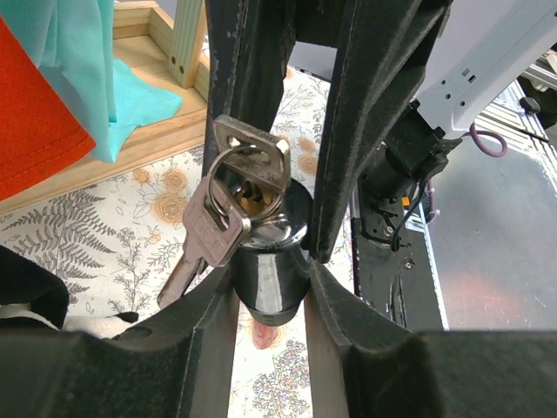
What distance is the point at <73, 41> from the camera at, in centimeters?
Approximately 21.9 cm
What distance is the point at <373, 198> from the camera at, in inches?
Approximately 21.7 in
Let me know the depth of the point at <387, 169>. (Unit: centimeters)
Approximately 52.4 cm
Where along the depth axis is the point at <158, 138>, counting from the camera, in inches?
Approximately 16.8 in
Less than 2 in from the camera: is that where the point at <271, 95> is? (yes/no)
No
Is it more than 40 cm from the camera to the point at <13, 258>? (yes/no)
No
